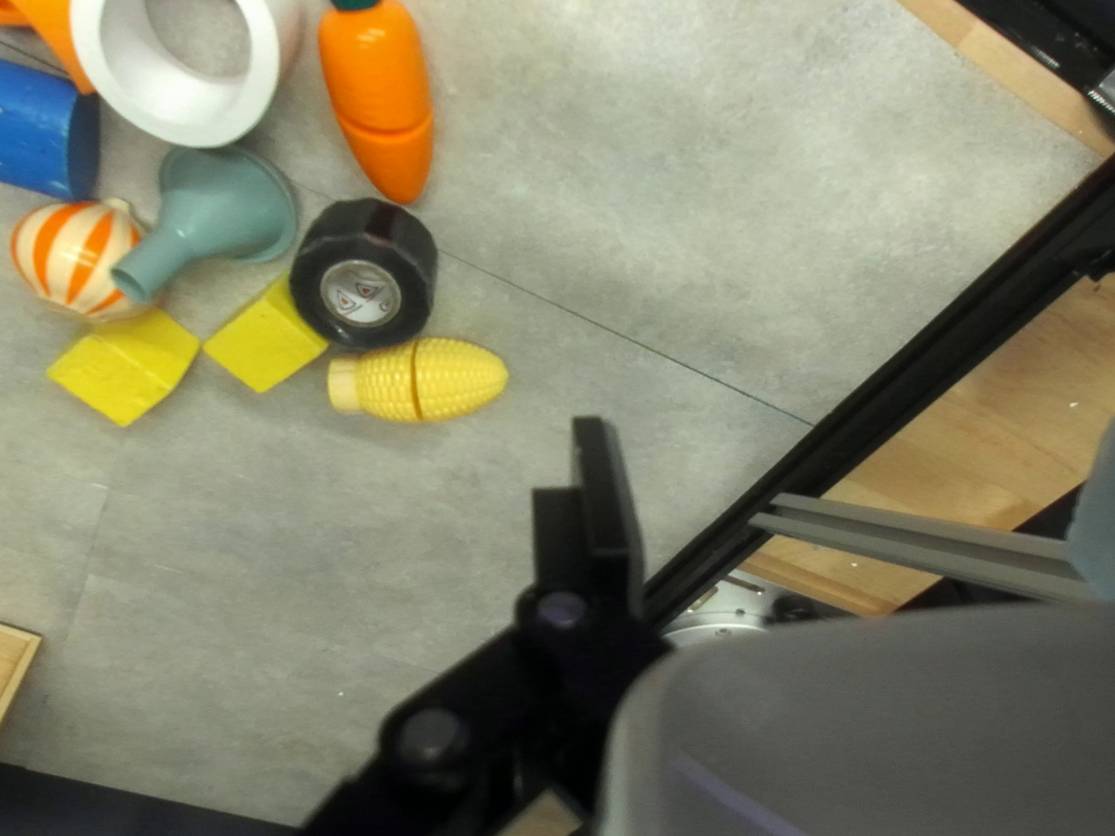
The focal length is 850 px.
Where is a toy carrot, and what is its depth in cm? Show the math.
Location: (380, 103)
Endpoints: (333, 112), (430, 92)
Size in the image = √((430 − 333)² + (112 − 92)²) = 99 px
Physical size ≈ 3.4 cm
Distance from the camera = focal length × physical size / size in the image = 850 × 3.4 / 99 = 29.2 cm
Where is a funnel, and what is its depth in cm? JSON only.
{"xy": [217, 214], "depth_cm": 32.3}
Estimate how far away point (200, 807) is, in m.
0.776
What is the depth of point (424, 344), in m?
0.371
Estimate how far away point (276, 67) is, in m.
0.271
